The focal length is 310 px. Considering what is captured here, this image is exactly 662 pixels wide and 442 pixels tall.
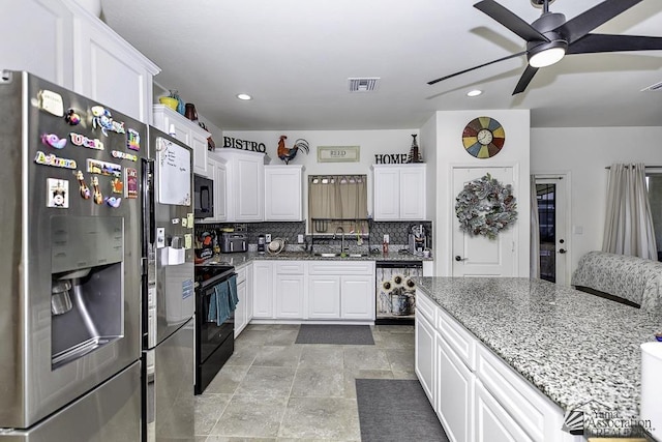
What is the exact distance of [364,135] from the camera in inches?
185

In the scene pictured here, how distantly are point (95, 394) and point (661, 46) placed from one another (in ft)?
10.5

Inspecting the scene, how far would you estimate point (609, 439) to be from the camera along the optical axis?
0.81 m

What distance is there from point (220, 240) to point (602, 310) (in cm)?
401

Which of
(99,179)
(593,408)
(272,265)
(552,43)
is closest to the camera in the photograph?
(593,408)

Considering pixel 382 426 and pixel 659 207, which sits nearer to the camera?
pixel 382 426

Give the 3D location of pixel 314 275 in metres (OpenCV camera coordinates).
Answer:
(-0.21, 0.73, 4.09)

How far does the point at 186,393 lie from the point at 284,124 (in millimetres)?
3558

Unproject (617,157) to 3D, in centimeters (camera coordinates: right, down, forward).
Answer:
(421, -93, 455)

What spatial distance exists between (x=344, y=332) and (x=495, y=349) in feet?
9.23

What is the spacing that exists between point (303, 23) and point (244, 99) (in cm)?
160

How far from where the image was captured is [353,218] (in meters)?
4.67

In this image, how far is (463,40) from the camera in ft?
7.52

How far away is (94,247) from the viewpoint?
1.11 m

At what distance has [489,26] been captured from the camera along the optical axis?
212cm

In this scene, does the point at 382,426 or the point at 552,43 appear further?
the point at 382,426

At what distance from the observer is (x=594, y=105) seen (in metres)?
3.63

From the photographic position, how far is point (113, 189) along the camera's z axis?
1.19 metres

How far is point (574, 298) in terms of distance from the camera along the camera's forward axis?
76.8 inches

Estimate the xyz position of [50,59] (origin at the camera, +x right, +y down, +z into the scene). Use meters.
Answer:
(-1.14, -0.66, 1.25)

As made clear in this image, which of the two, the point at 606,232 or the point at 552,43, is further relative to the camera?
the point at 606,232

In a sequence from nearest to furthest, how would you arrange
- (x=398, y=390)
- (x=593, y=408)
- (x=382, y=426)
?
(x=593, y=408), (x=382, y=426), (x=398, y=390)

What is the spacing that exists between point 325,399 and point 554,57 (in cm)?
274
